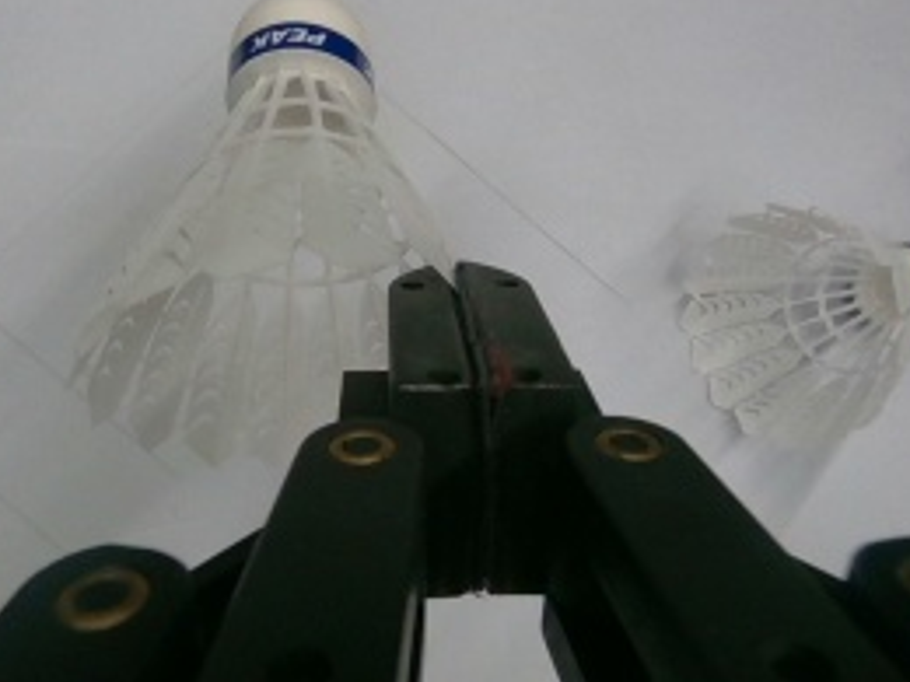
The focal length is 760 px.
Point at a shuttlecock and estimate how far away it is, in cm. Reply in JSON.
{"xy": [813, 306], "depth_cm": 23.2}
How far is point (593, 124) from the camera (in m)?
0.233
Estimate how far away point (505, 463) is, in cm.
8.9
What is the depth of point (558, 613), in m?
0.085
